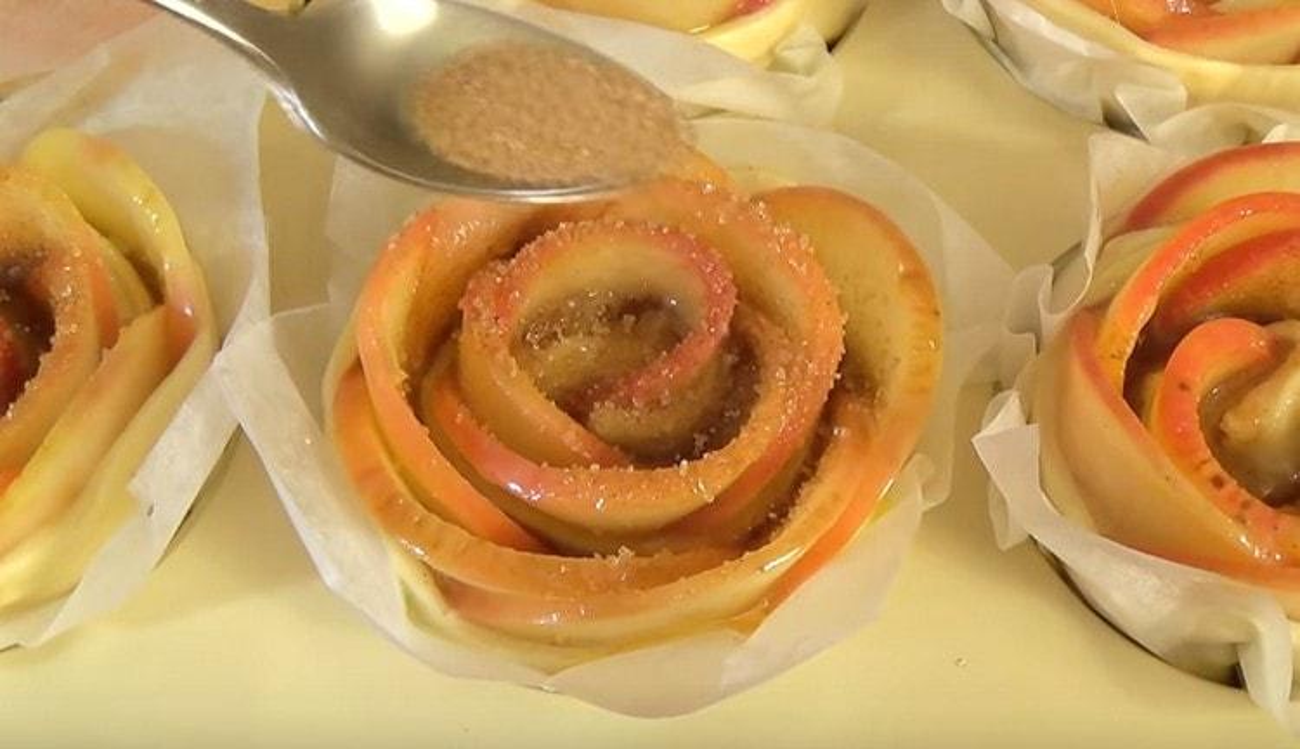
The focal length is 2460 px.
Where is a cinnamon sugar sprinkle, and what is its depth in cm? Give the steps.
Position in the image: (545, 118)
Opposite edges: (409, 101), (683, 136)
Apparent size = sqrt((683 - 409)**2 + (136 - 101)**2) = 276 px
Physical size ~ 3.6 cm
Depth = focal length * physical size / apparent size = 2460 * 3.6 / 276 = 32.1 cm
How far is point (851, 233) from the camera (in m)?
0.32
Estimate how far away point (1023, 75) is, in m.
0.36
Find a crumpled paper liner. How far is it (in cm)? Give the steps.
Position in the image: (690, 659)
Opposite edges: (274, 479), (954, 396)
Apparent size = sqrt((954 - 274)**2 + (479 - 396)**2) = 685 px
Physical size ~ 8.6 cm
Depth = focal length * physical size / apparent size = 2460 * 8.6 / 685 = 30.9 cm
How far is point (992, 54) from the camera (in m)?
0.36
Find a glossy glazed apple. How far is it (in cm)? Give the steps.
Position in the image: (607, 394)
Opposite edges: (352, 472), (940, 332)
Apparent size = sqrt((940 - 352)**2 + (472 - 332)**2) = 604 px
Physical size ~ 7.6 cm
Depth = focal length * physical size / apparent size = 2460 * 7.6 / 604 = 31.0 cm
